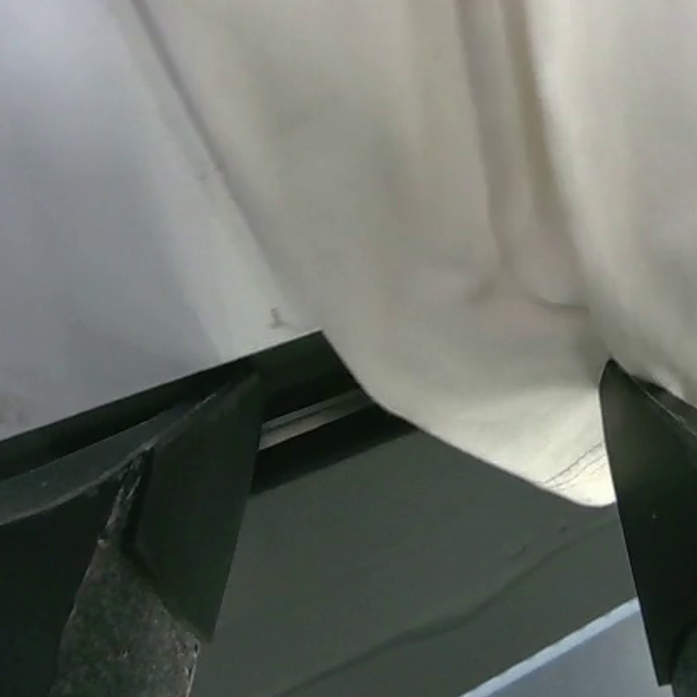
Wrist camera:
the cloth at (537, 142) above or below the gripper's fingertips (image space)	above
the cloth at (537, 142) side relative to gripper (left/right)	right
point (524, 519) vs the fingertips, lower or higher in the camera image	lower
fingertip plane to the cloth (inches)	0.7
